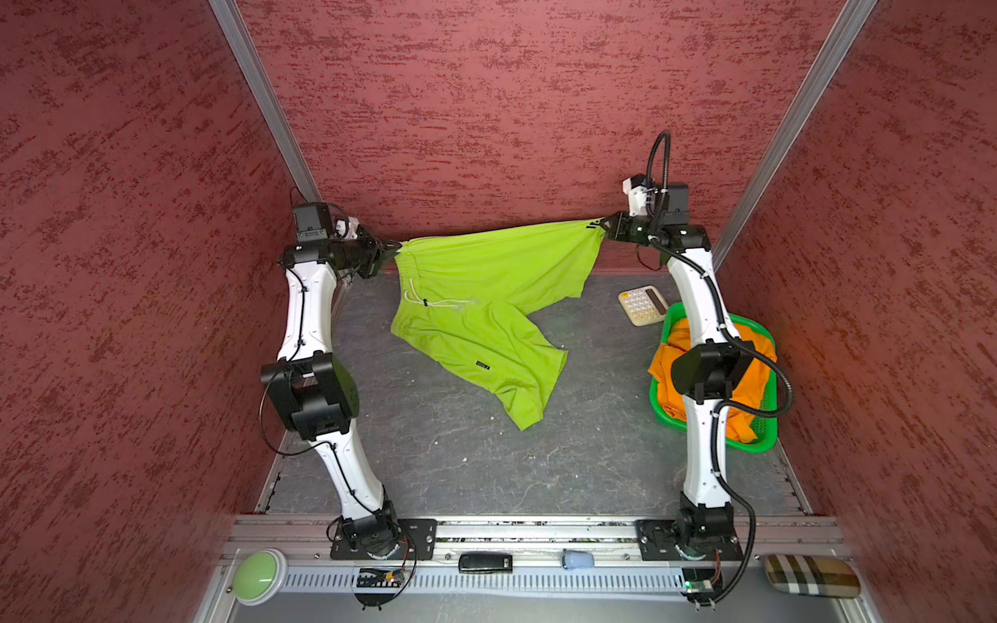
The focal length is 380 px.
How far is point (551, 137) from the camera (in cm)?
92.3
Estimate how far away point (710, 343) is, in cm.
60.8
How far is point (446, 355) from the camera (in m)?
1.029
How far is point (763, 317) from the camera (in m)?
1.014
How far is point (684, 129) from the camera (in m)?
0.921
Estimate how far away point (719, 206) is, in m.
1.103
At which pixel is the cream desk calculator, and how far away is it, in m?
(644, 306), 1.139 m
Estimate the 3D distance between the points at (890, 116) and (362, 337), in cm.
125.6
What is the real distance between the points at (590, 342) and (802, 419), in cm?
52.2
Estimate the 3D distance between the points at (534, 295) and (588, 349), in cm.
21.6
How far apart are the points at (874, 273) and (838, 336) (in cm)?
14.3
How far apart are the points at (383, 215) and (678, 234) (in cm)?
81.9
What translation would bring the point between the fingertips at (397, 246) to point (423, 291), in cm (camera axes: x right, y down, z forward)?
2.9, 9.9, 13.1
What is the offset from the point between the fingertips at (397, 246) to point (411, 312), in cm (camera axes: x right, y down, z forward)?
-1.2, 15.4, 16.6
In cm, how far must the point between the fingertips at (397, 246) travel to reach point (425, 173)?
25.4
